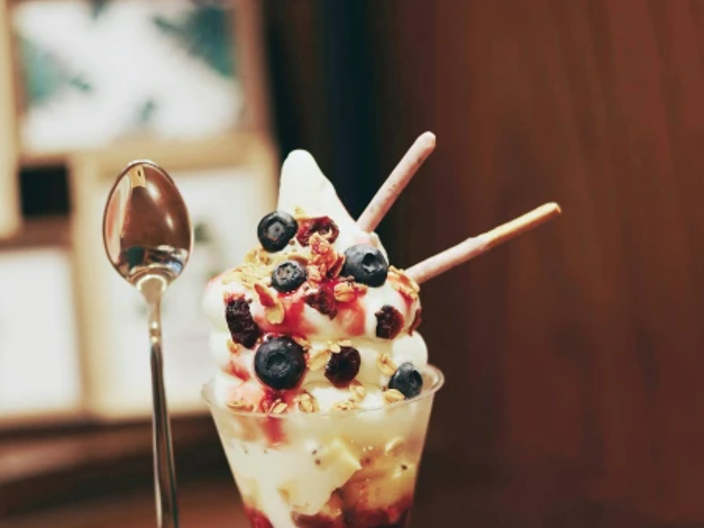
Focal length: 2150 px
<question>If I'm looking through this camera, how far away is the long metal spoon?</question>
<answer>731 mm</answer>
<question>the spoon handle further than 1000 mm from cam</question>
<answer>nope</answer>
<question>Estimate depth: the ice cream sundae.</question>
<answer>686 mm</answer>
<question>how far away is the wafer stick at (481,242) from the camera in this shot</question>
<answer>710 mm</answer>
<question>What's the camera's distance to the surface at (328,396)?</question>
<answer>689 mm</answer>
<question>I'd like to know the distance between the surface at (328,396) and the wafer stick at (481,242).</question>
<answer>74 mm</answer>
